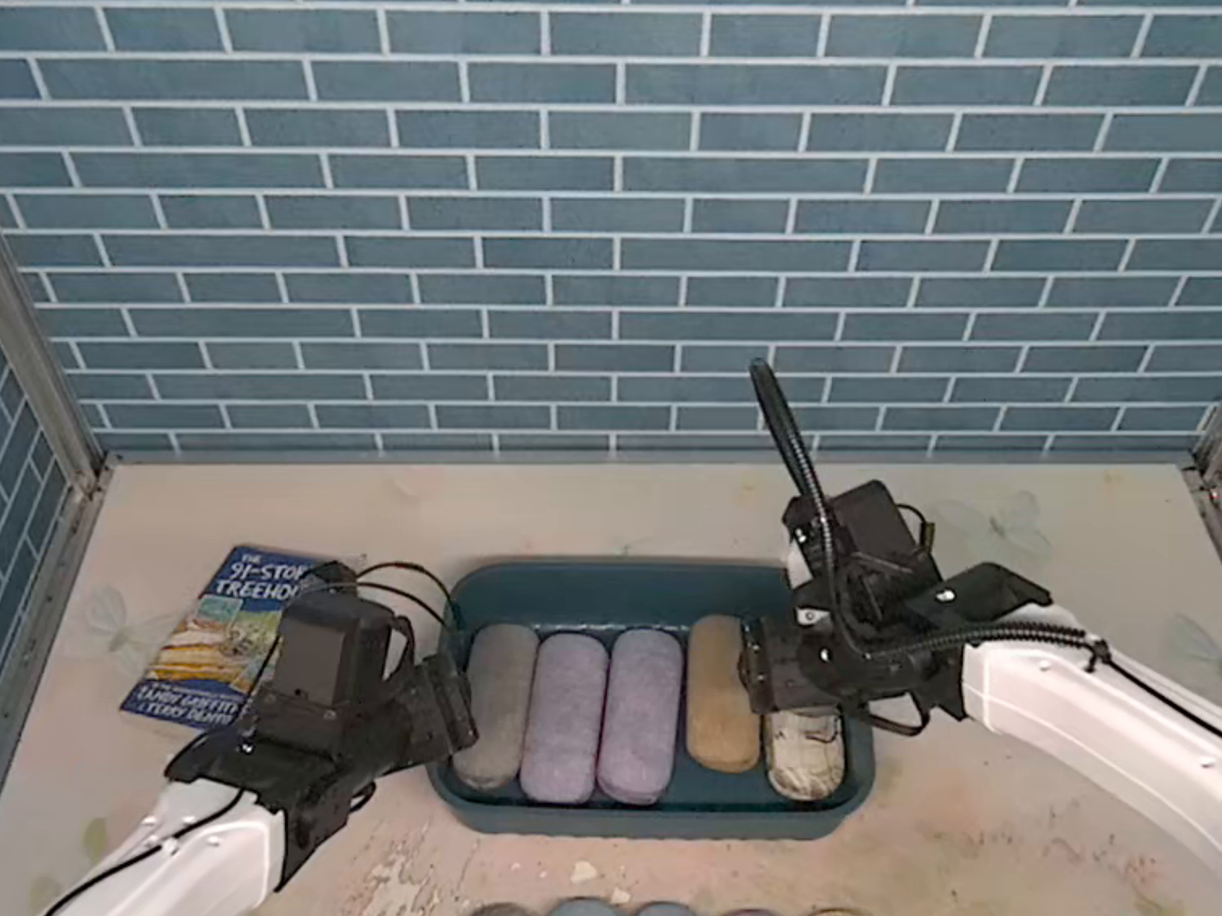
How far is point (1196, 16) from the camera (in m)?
0.920
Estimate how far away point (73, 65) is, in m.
0.947
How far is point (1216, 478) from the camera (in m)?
1.276
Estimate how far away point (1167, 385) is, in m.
1.212
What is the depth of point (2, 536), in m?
1.122
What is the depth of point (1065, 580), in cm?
114.9
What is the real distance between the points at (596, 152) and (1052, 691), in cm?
62.5
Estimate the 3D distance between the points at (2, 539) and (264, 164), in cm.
43.4
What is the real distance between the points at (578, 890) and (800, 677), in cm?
26.8
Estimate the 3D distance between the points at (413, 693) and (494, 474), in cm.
50.7
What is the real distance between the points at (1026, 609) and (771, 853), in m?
0.399
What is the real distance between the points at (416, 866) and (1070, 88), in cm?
81.7
